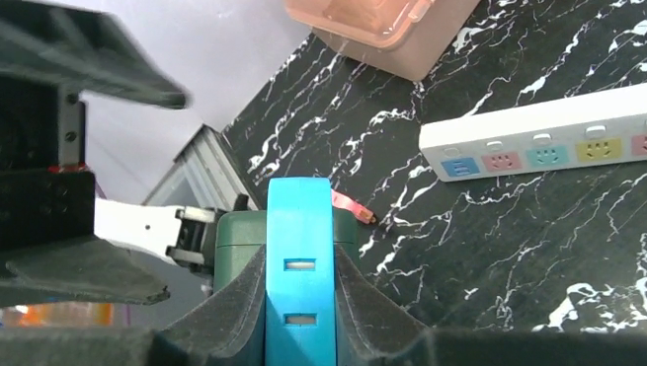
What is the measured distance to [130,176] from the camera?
802mm

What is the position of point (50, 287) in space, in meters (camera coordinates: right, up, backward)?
(-0.124, -0.048, -0.188)

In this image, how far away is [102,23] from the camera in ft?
0.647

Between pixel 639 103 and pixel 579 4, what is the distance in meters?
0.205

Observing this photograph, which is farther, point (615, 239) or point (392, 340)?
point (615, 239)

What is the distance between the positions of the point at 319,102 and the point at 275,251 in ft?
1.932

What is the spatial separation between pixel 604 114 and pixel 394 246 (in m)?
0.248

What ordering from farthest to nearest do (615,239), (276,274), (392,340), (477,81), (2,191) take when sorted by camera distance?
1. (477,81)
2. (615,239)
3. (2,191)
4. (276,274)
5. (392,340)

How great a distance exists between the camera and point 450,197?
1.632ft

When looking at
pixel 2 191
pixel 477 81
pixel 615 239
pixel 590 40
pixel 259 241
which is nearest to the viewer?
pixel 259 241

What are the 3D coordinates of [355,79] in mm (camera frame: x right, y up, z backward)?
(47, 156, -654)

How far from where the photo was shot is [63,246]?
220 mm

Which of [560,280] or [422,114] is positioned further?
[422,114]

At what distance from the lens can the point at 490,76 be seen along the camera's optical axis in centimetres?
53.1

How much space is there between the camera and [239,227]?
166 millimetres

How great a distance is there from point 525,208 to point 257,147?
0.426 metres

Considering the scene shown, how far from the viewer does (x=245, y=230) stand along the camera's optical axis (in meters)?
0.165

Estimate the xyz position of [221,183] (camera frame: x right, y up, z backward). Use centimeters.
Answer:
(-17.7, 0.0, -73.6)

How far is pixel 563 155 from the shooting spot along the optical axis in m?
0.418

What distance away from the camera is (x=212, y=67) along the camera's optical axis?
2.448 ft

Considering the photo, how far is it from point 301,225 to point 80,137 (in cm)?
17.5

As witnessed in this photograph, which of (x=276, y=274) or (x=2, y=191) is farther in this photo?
(x=2, y=191)

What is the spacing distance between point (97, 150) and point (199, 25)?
282 millimetres
